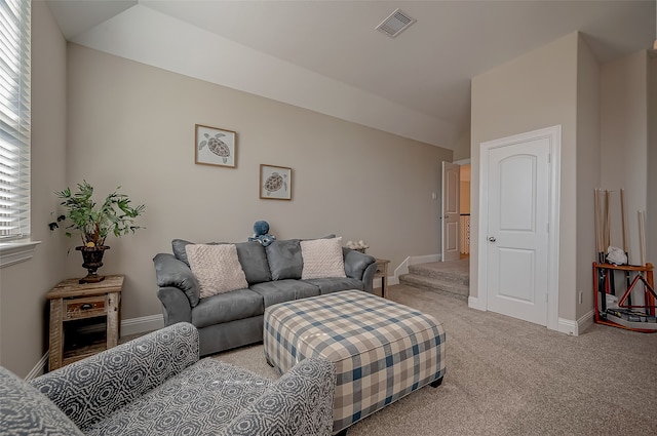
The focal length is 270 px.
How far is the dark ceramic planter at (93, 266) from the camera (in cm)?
218.0
